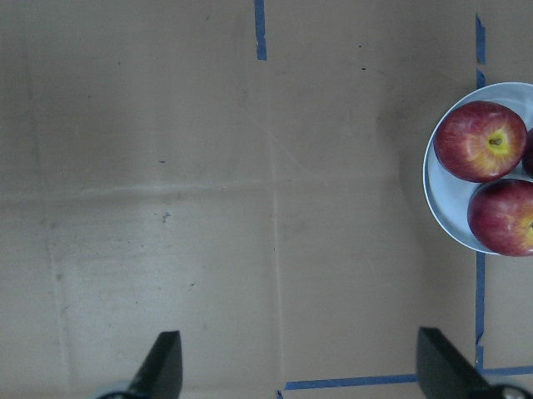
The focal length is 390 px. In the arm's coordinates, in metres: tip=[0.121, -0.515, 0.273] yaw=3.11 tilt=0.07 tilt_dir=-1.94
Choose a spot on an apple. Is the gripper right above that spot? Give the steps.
Apple: pixel (480, 139)
Going straight down, the gripper lands at: (275, 242)
Gap right in the image ~ 0.187 m
Gap up in the image ~ 0.102 m
Image right, in the arm's axes = (cos(yaw), sin(yaw)) = (cos(3.11), sin(3.11)) = (-1.000, 0.032)
Image up, in the arm's axes = (-sin(yaw), cos(yaw)) = (-0.032, -1.000)
Move = gap right * image right + gap up * image up = 0.187 * (-1.000, 0.032) + 0.102 * (-0.032, -1.000) = (-0.190, -0.096) m
New position = tip + move = (0.121, -0.515) + (-0.190, -0.096) = (-0.069, -0.611) m
Length of the move = sqrt((-0.190)**2 + (-0.096)**2) = 0.213 m
Lined up (within 0.02 m)? 0.213 >= 0.02, so no
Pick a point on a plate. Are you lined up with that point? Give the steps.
Plate: pixel (448, 193)
Going straight down, the gripper lands at: (275, 242)
Gap right in the image ~ 0.189 m
Gap up in the image ~ 0.051 m
Image right, in the arm's axes = (cos(yaw), sin(yaw)) = (cos(3.11), sin(3.11)) = (-1.000, 0.032)
Image up, in the arm's axes = (-sin(yaw), cos(yaw)) = (-0.032, -1.000)
Move = gap right * image right + gap up * image up = 0.189 * (-1.000, 0.032) + 0.051 * (-0.032, -1.000) = (-0.191, -0.045) m
New position = tip + move = (0.121, -0.515) + (-0.191, -0.045) = (-0.070, -0.560) m
Length of the move = sqrt((-0.191)**2 + (-0.045)**2) = 0.196 m
Lined up (within 0.02 m)? 0.196 >= 0.02, so no
